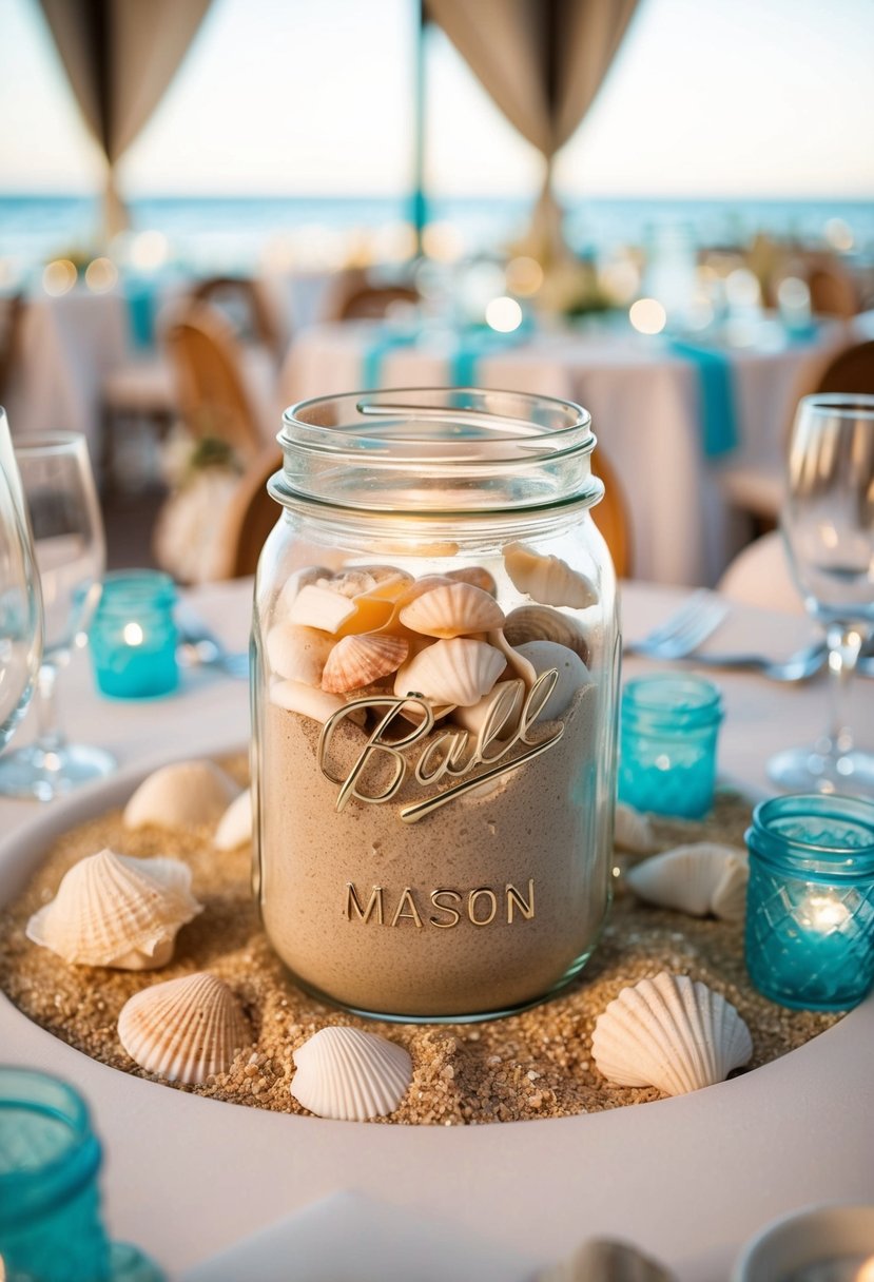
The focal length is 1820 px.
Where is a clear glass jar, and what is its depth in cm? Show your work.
Location: (438, 702)
Endpoints: (432, 1015), (438, 390)
Size in pixels = √((438 - 432)² + (1015 - 390)²) = 625 px
True size ≈ 15.8 cm
Depth = focal length × true size / size in pixels = 1820 × 15.8 / 625 = 46.0 cm
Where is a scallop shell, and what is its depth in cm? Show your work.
Location: (117, 912)
Endpoints: (25, 932), (192, 895)
Size in pixels = √((192 - 25)² + (932 - 895)²) = 171 px
True size ≈ 4.5 cm
Depth = focal length × true size / size in pixels = 1820 × 4.5 / 171 = 47.9 cm
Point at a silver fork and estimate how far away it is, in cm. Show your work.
Location: (683, 628)
Endpoints: (627, 653), (724, 601)
Size in pixels = √((724 - 627)² + (653 - 601)²) = 110 px
True size ≈ 4.5 cm
Depth = focal length × true size / size in pixels = 1820 × 4.5 / 110 = 74.5 cm
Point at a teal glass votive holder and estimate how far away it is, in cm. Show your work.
Location: (669, 743)
Endpoints: (666, 813), (672, 674)
Size in pixels = √((672 - 666)² + (813 - 674)²) = 139 px
True size ≈ 4.4 cm
Depth = focal length × true size / size in pixels = 1820 × 4.4 / 139 = 57.6 cm
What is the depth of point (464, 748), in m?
0.447
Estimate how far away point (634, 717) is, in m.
0.583
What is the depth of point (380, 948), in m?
0.459
